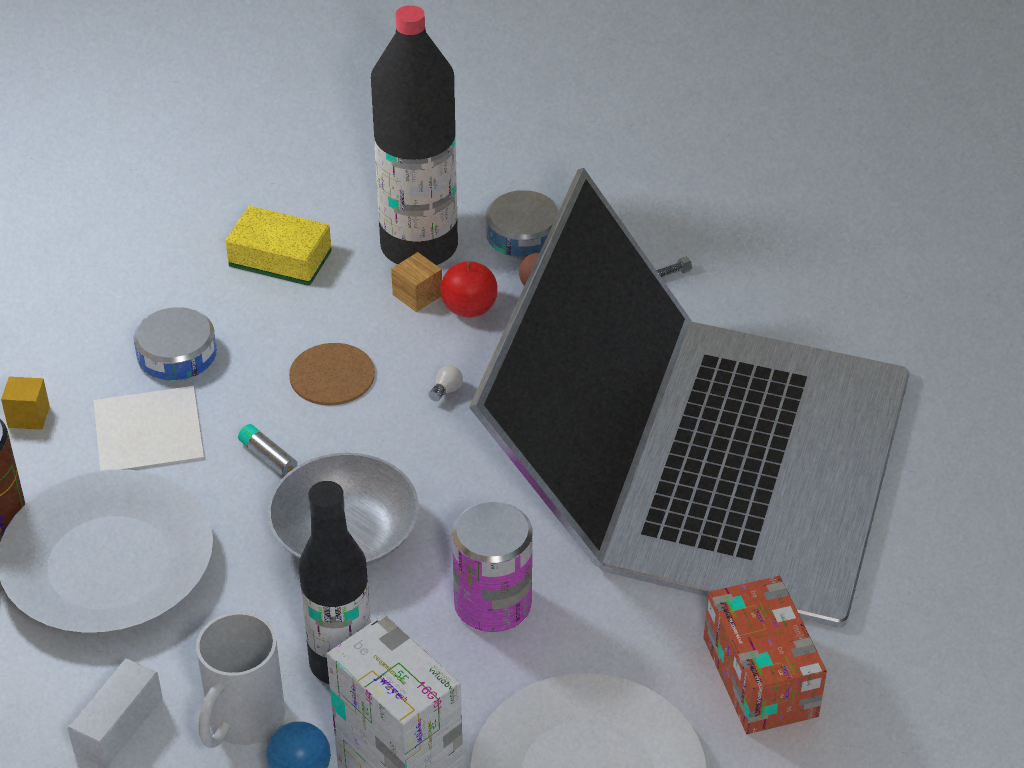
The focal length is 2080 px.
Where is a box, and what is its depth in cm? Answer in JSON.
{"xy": [764, 654], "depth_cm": 185.2}
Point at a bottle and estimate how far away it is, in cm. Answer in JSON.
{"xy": [415, 144], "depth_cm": 219.5}
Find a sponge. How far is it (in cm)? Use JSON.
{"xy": [278, 245], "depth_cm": 228.6}
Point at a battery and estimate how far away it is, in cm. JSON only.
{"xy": [267, 449], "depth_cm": 209.6}
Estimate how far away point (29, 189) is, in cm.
241.5
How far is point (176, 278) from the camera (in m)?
2.31
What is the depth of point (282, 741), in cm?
180.4
